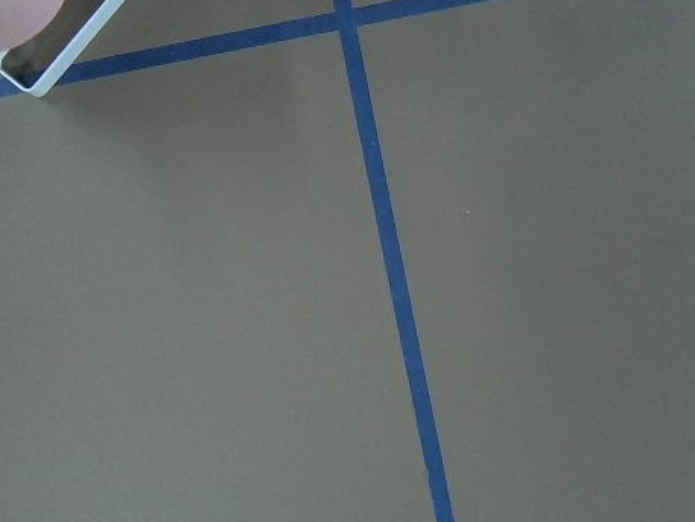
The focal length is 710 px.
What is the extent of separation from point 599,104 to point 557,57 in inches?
1.36

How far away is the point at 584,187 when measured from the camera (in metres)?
0.39

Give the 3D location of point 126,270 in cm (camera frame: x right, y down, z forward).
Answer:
(-12.0, 0.5, 38.6)

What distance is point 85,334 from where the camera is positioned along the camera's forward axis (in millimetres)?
387

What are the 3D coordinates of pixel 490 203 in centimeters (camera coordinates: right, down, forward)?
(7.8, -3.2, 38.5)

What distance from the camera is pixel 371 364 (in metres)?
0.39

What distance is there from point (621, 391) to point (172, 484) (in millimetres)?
253

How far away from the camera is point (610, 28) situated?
0.38m

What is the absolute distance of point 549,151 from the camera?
384 mm

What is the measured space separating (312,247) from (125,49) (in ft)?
0.48

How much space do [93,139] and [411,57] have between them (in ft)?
0.58

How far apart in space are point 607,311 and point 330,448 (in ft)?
0.56

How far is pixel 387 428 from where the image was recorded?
389mm

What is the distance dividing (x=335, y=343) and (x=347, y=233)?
6.0 centimetres

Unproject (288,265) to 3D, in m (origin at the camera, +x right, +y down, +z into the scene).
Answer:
(-0.032, 0.003, 0.386)

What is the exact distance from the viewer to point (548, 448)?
38.9 cm

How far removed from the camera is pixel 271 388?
0.39 m

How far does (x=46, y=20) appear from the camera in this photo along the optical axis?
0.32m
